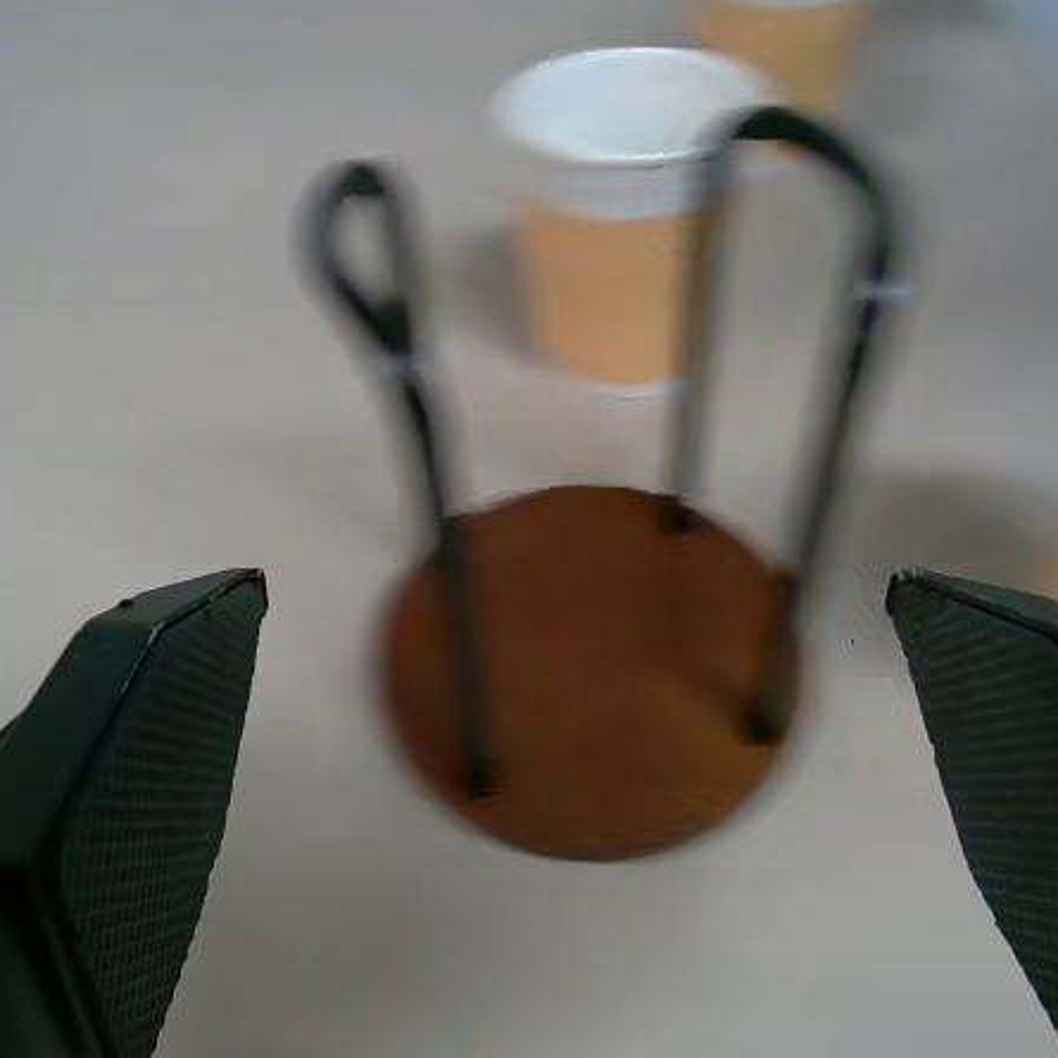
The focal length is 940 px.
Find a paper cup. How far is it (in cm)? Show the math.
Position in the image: (607, 127)
Endpoints: (544, 352), (652, 47)
Size in pixels = √((652 − 544)² + (352 − 47)²) = 324 px
Actual size ≈ 9.6 cm
Distance = focal length × actual size ÷ size in pixels = 940 × 9.6 ÷ 324 = 27.9 cm
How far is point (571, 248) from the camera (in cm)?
26.1
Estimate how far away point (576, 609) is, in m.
0.234
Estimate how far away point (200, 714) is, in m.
0.084
